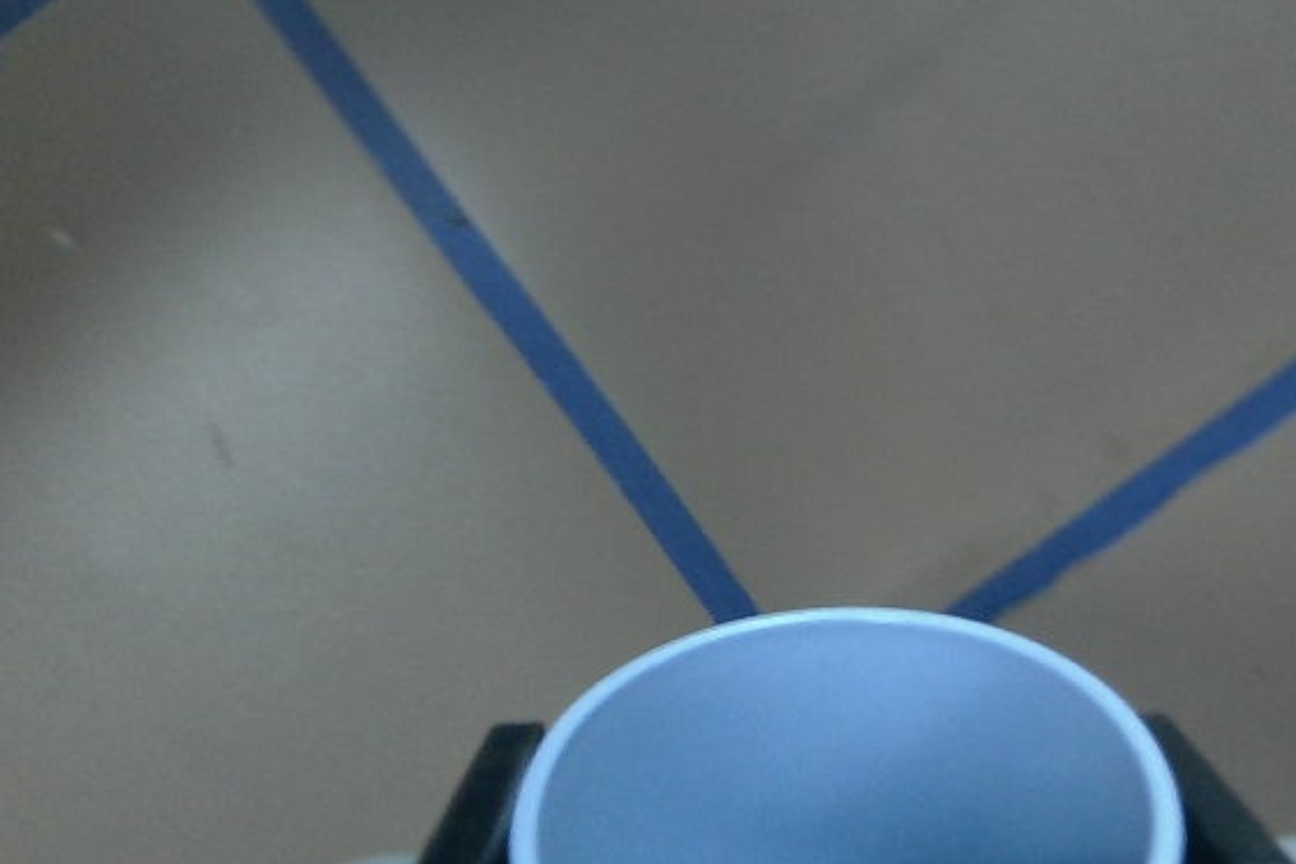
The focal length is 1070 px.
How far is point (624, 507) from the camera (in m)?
0.246
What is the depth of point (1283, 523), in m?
0.244
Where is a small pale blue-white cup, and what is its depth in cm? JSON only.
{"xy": [844, 795], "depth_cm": 14.4}
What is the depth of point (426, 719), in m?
0.247
